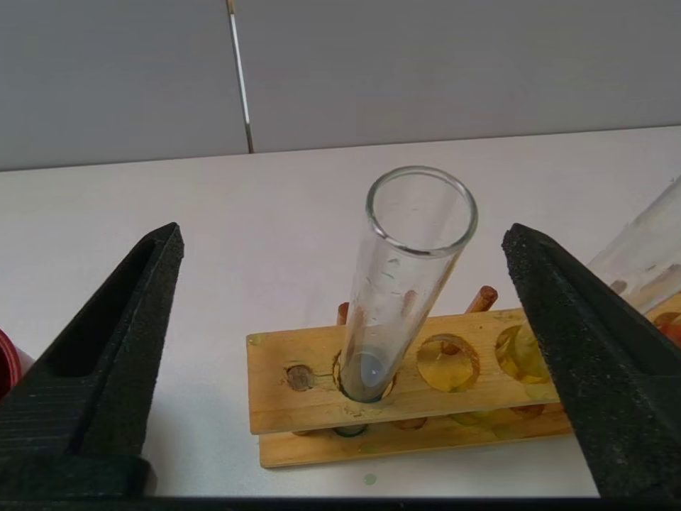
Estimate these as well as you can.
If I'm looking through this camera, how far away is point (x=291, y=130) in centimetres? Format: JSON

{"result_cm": 33.5}

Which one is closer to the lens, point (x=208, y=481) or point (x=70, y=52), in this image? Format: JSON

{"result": "point (x=208, y=481)"}

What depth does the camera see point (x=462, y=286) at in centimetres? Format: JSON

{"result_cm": 29.4}

